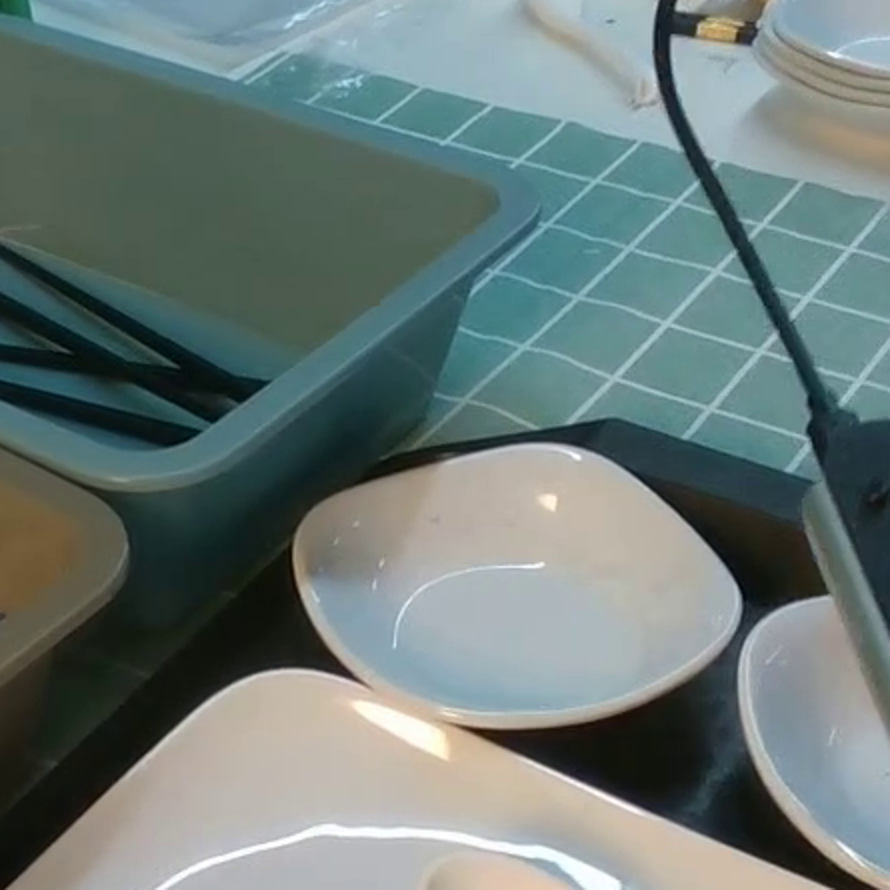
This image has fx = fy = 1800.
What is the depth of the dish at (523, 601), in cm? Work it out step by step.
Physical size ≈ 12.6 cm
Opposite edges: (324, 641), (703, 542)
Size in pixels = sqrt((703 - 324)^2 + (641 - 542)^2) = 392 px
Distance from the camera = focal length * physical size / size in pixels = 1800 * 12.6 / 392 = 57.9 cm
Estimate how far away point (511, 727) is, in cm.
50.8
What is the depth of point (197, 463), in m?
0.513
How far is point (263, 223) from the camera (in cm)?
68.7
